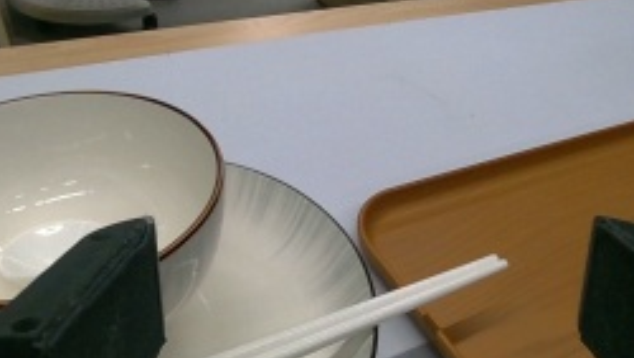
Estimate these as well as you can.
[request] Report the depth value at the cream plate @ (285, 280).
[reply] Approximately 9.3 inches.
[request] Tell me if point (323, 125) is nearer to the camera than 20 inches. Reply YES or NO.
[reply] YES.
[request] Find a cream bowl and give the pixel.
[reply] (36, 199)
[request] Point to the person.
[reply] Not in frame.
